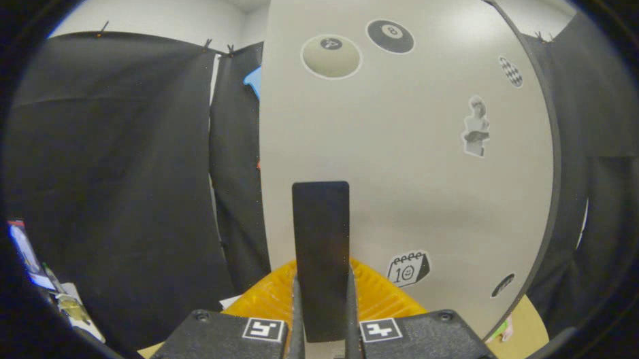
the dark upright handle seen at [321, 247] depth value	0.117 m
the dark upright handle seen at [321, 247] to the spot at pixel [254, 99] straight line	1.162 m
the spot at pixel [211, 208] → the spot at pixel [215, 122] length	0.562 m
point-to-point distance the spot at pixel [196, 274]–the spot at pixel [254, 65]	1.357 m
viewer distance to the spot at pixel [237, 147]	1.127 m
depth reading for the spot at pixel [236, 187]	1.132 m
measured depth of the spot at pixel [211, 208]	1.115 m
